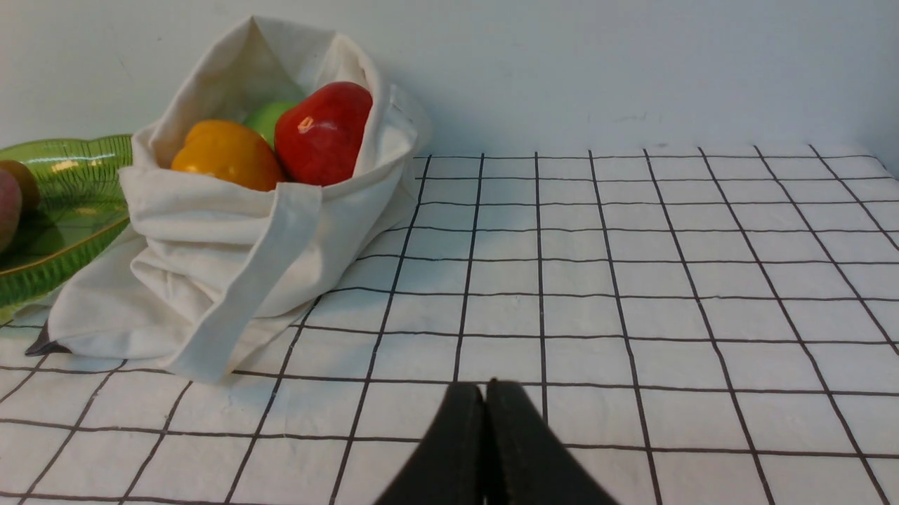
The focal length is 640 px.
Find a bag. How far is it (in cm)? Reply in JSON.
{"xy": [211, 232], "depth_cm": 37.5}
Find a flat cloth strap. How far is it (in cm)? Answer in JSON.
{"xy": [246, 287], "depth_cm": 31.8}
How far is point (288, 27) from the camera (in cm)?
48.1
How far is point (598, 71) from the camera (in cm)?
54.0
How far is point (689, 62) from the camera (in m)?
0.532
